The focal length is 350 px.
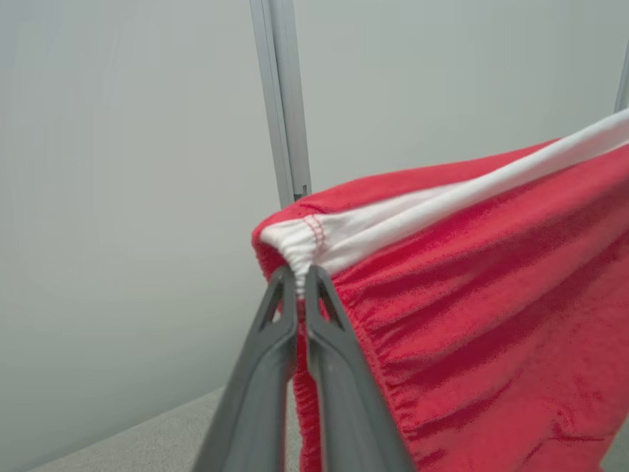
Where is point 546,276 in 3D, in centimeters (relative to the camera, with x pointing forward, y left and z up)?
(15.2, -10.1, -1.8)

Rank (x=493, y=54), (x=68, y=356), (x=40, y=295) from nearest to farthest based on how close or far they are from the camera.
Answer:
(x=40, y=295)
(x=68, y=356)
(x=493, y=54)

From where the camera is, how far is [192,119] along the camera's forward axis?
53.7cm

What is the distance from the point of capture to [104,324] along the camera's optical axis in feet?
1.868

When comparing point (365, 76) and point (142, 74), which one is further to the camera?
point (365, 76)

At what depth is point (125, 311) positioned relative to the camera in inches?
22.86

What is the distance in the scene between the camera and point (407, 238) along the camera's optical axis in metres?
0.124

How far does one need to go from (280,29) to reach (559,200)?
1.766 feet

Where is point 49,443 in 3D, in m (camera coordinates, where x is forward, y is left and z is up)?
(0.561, 0.454, -0.355)

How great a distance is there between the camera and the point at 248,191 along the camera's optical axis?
61.8 cm

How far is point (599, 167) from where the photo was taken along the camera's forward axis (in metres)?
0.157

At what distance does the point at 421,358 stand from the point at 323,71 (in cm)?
58.5

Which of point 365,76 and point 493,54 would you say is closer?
point 365,76

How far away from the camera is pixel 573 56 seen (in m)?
0.881

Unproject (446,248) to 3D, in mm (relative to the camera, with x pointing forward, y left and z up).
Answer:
(129, -48, -5)

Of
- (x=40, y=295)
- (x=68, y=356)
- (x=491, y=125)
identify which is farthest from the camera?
(x=491, y=125)

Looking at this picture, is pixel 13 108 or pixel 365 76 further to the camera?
pixel 365 76

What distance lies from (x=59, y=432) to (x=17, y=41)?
615 mm

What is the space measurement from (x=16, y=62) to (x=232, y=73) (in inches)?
10.72

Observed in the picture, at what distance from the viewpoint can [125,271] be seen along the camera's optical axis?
0.561m

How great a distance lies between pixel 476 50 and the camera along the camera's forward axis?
74.2 cm

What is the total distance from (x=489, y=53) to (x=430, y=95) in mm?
174

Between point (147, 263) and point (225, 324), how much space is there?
0.643ft
